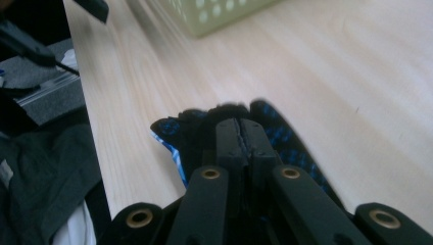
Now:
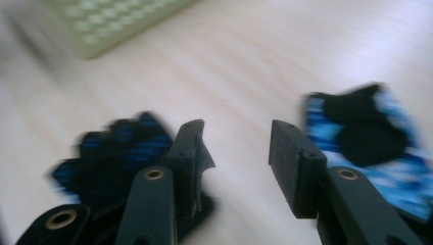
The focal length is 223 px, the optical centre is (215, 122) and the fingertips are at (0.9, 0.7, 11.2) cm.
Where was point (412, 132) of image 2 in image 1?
out of view
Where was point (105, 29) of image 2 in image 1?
[220, 7]
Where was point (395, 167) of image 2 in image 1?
out of view
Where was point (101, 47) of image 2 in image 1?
[210, 26]
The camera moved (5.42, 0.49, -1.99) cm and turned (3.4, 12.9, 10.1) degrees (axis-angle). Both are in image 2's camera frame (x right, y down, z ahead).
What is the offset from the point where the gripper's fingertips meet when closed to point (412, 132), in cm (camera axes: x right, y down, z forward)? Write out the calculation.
Match in image 1: out of view, so can't triangulate
Depth ≈ 16.7 cm
Right of the camera ≈ 14.9 cm
Down from the camera ≈ 0.7 cm
Offset = (right, down, depth) - fingertips = (14.9, 0.7, 16.7) - (0.9, 0.7, 11.2) = (14.0, 0.0, 5.5) cm
Between the fingers? no
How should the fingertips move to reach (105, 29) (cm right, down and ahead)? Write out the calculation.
Match in image 1: (220, 7)
Lens distortion: small
With the camera's turn undone = (220, 7) rotated by (-3.4, -12.9, -10.1) degrees = (151, 25)
Parallax in x = 151 - 105 = 46 px
Pixels from centre = 151 - 215 = -64 px
Depth = (focal length × move right - pixels from centre × move ahead) / parallax = (223 × 5.42 - (-64) × (-1.99)) / 46 = (1208.66 - 127.36) / 46 = 1081.3 / 46 = 23.5 cm
Right of the camera ≈ -11.7 cm
Down from the camera ≈ -10.0 cm
Offset = (right, down, depth) - fingertips = (-11.7, -10.0, 23.5) - (0.9, 0.7, 11.2) = (-12.6, -10.7, 12.3) cm
Between the fingers? no
